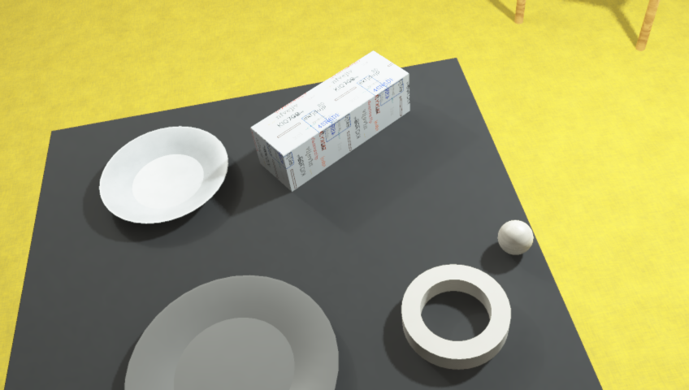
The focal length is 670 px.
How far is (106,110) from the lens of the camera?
208.2 cm

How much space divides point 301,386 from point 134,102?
160.4cm

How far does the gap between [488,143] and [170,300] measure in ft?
1.50

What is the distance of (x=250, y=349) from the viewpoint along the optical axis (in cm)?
73.0

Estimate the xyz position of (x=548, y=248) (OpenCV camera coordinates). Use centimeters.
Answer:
(48.9, 12.7, 159.6)

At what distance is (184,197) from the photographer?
88.5 cm

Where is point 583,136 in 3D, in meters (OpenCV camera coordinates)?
(0.652, -0.160, 1.818)

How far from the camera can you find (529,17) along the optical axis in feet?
7.14

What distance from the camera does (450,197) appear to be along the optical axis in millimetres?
846

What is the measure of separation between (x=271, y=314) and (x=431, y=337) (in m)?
0.18

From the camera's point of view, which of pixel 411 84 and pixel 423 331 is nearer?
pixel 423 331

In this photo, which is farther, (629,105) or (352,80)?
(629,105)

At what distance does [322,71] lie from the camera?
2.10 meters

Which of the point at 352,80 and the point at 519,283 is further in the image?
the point at 352,80

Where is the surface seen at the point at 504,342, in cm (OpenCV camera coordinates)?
(16.9, 15.6, 70.6)

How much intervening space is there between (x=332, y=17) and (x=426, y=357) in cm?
176.7

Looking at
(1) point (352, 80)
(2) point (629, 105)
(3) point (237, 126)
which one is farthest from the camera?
(2) point (629, 105)

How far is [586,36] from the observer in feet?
6.85

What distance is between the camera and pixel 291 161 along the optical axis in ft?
2.76

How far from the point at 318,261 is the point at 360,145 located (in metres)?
0.20

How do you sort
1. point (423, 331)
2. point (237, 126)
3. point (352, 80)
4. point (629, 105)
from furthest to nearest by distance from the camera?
point (629, 105) > point (237, 126) > point (352, 80) > point (423, 331)

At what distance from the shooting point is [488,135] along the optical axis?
0.91m

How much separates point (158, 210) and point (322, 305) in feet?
0.88
